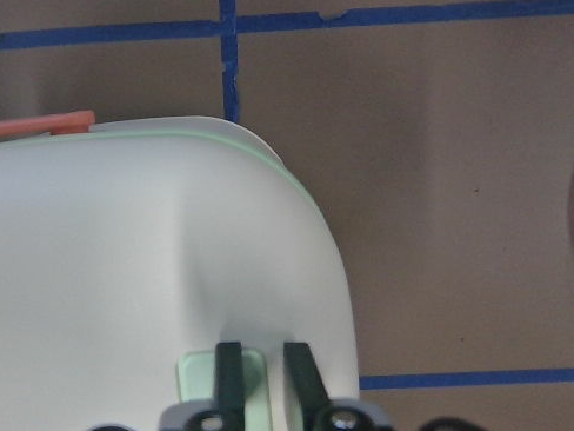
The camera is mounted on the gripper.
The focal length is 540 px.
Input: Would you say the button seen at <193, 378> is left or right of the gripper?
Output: Left.
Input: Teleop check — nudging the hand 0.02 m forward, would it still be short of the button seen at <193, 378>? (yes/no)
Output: No.
